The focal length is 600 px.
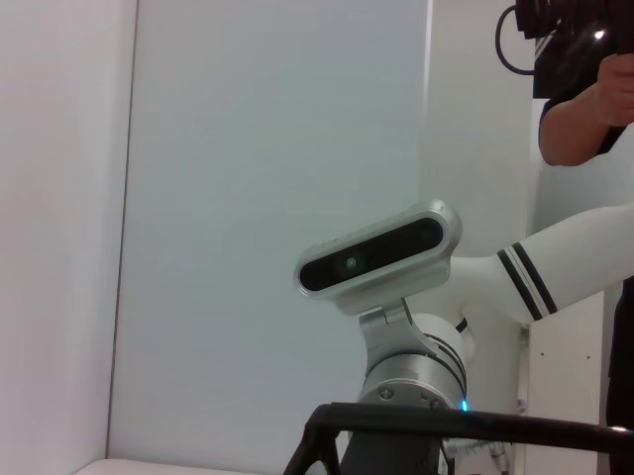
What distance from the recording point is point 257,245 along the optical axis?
0.77m

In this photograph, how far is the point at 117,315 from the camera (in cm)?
80.4

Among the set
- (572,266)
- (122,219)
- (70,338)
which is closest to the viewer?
(572,266)

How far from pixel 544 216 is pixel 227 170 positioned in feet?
5.08

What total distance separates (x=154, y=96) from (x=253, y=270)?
0.26m

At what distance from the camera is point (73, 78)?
0.67 meters

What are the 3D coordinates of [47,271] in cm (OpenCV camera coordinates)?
(-27.7, 3.3, 64.1)

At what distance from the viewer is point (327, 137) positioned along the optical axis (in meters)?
0.76

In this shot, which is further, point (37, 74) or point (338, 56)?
point (338, 56)

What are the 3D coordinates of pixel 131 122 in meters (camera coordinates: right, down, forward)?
(-0.235, -0.156, 0.797)

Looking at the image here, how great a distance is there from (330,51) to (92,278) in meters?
0.40

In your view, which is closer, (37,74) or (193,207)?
(37,74)

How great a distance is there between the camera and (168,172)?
79.1 cm

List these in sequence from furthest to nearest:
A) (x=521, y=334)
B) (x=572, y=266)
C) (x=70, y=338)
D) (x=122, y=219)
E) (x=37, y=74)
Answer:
(x=521, y=334), (x=122, y=219), (x=70, y=338), (x=37, y=74), (x=572, y=266)

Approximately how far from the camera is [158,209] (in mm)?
794

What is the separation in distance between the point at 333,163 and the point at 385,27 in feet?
0.58

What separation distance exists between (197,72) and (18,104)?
0.858 ft

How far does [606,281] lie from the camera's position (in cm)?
48.0

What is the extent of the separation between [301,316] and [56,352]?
0.28 m

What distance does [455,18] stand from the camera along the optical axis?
1.70 metres

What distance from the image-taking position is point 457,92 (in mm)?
1700

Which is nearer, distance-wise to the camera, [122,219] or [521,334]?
[122,219]

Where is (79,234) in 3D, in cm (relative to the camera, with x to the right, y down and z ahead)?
(-26.6, -0.7, 69.9)
